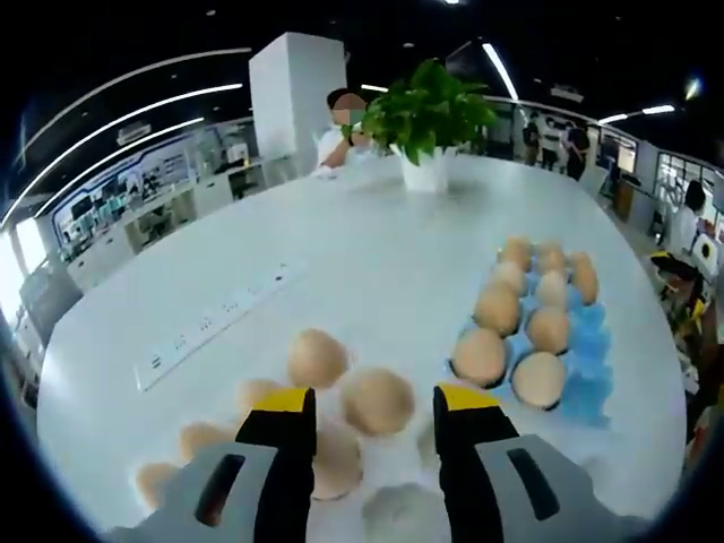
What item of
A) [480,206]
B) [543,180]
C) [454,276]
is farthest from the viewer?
[543,180]

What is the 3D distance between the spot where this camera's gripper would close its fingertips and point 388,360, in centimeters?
7.5

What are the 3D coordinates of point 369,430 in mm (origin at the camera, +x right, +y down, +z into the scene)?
(0, 84, 112)

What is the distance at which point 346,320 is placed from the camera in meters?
0.24

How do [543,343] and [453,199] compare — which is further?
[453,199]

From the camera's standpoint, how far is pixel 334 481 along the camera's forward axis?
0.283 feet

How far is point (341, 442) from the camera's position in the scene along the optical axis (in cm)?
10.2

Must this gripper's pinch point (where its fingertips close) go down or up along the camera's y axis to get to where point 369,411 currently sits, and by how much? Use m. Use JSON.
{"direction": "down", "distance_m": 0.022}

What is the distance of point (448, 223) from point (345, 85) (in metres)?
3.56

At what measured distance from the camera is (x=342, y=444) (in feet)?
0.33

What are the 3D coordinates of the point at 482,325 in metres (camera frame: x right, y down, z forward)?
(0.090, 0.039, 0.174)

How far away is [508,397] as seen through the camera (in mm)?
120

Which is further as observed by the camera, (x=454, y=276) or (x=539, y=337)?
(x=454, y=276)

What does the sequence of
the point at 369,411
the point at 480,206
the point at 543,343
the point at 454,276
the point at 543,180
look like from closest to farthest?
the point at 369,411 → the point at 543,343 → the point at 454,276 → the point at 480,206 → the point at 543,180

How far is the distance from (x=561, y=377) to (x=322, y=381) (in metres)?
0.16

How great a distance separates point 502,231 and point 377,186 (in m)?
0.41

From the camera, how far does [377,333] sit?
22.1 cm

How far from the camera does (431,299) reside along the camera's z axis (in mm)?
255

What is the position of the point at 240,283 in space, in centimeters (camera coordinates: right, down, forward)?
(-18.4, 0.9, 30.7)

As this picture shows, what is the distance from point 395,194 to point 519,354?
529 mm

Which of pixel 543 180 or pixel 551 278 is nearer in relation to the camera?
pixel 551 278

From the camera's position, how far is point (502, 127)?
177.30 inches

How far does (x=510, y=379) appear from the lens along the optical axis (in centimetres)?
13.3

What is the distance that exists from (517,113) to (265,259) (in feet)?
21.93

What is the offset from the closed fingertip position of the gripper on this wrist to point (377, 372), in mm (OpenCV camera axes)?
(7, 4, 4)

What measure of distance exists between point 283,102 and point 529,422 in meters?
3.45

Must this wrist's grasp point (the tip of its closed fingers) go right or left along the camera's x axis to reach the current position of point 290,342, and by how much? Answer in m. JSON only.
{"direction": "left", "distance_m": 0.074}
